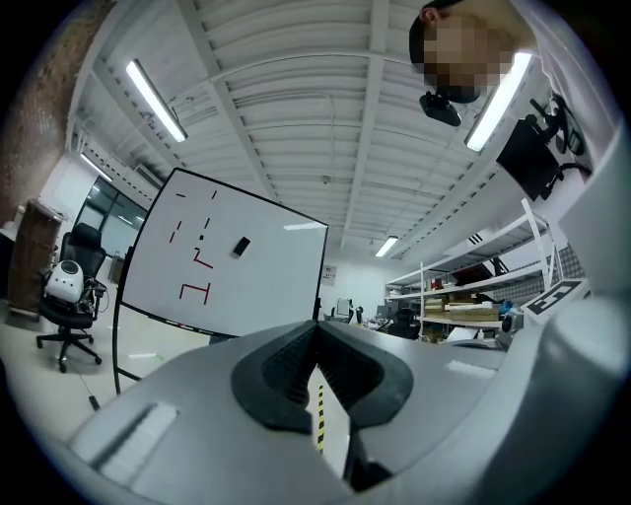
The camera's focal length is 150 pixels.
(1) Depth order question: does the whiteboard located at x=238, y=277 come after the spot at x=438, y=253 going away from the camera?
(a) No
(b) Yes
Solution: a
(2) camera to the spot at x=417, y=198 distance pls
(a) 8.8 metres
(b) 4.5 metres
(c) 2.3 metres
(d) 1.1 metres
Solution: c
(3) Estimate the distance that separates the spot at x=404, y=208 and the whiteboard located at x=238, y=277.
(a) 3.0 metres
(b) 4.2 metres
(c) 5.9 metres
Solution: a
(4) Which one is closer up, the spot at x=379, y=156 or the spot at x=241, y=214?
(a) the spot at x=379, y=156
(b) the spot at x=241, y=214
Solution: b
